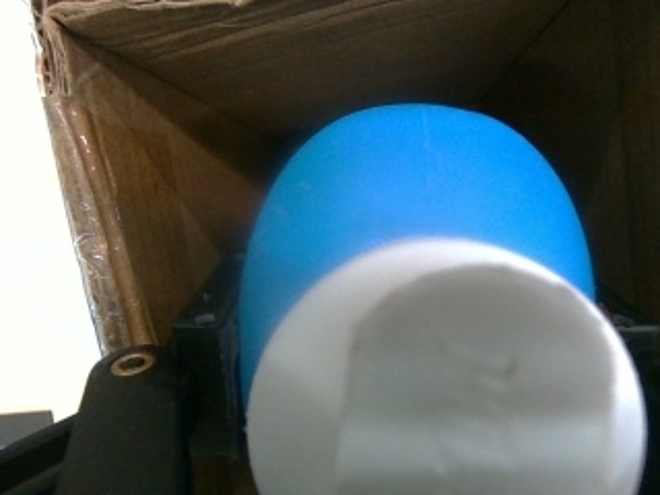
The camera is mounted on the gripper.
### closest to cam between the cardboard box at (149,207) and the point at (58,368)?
The cardboard box at (149,207)

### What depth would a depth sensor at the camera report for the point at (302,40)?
~8.7 cm

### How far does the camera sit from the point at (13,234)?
~27.6 cm

